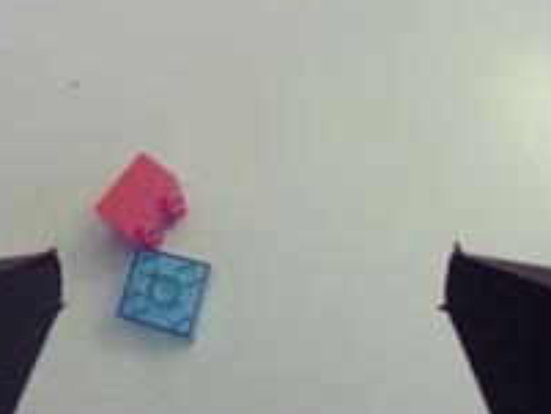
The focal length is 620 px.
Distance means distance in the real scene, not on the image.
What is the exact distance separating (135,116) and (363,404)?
0.167 m

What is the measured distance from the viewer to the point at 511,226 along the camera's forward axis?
10.83 inches

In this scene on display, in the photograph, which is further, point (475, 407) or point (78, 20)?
point (78, 20)

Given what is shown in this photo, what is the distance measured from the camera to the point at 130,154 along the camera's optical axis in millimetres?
283

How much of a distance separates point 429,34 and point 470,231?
0.104m

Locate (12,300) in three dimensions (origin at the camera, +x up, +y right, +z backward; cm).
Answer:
(-1.6, -4.2, -9.3)

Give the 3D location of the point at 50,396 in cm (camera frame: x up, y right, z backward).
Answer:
(-8.5, -9.6, -25.1)

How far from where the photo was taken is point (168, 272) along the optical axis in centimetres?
24.9

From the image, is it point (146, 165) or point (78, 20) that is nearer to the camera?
point (146, 165)

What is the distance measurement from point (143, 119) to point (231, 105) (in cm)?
4.2

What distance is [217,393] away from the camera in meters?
0.253

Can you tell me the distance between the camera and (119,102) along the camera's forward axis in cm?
29.1

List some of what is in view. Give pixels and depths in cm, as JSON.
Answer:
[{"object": "blue brick", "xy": [163, 297], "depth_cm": 24.6}]

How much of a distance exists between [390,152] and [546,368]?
211 mm

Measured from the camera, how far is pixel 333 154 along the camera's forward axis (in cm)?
28.4

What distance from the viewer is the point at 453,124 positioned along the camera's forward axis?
289mm

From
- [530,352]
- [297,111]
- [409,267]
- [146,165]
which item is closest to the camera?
[530,352]

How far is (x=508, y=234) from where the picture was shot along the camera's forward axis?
0.274 metres
